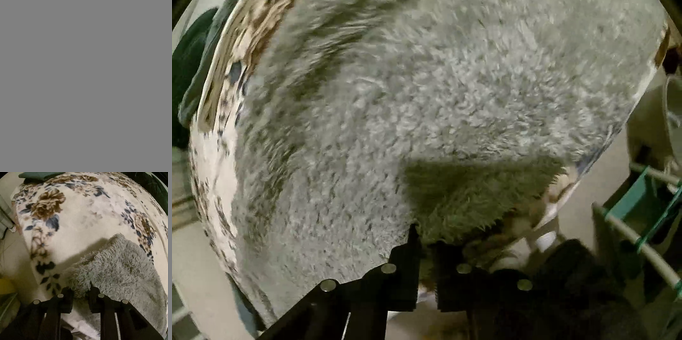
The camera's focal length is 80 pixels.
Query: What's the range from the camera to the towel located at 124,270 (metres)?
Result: 0.134 meters
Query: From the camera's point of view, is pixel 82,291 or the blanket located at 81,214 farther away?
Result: the blanket located at 81,214
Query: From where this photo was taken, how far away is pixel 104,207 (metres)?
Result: 0.213 meters
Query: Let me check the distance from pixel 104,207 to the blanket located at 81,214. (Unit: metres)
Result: 0.082 meters
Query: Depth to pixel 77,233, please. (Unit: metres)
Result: 0.187 meters
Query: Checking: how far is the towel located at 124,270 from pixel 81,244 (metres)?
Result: 0.107 meters
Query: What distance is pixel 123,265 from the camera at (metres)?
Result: 0.135 meters
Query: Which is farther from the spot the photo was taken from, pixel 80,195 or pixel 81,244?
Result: pixel 80,195
